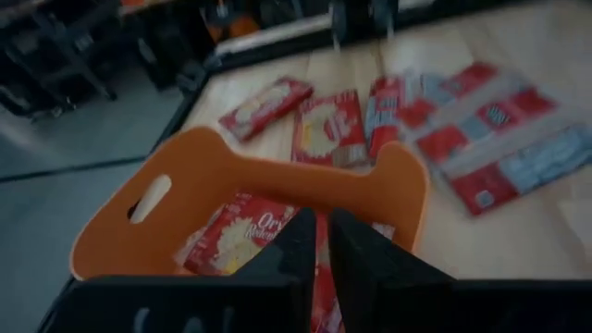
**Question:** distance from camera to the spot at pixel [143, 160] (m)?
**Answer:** Approximately 2.015 m.

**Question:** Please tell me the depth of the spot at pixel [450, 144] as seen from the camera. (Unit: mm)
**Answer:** It's 340 mm away.

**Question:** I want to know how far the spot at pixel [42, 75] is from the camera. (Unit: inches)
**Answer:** I'd say 110.4 in.

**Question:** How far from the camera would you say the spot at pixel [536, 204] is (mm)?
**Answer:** Estimated at 297 mm.

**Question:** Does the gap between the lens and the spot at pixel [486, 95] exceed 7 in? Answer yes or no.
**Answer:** Yes.

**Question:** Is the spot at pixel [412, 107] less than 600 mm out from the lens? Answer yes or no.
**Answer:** Yes.

